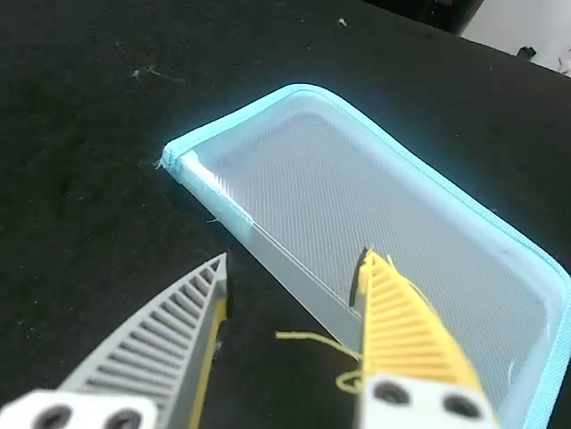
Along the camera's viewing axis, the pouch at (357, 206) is 253 mm out.
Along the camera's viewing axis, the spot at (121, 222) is 234 mm out.
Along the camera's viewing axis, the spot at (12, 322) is 193 mm out.
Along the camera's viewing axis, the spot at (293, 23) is 385 mm out.
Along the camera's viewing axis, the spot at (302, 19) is 393 mm out.
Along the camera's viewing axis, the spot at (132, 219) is 236 mm out.
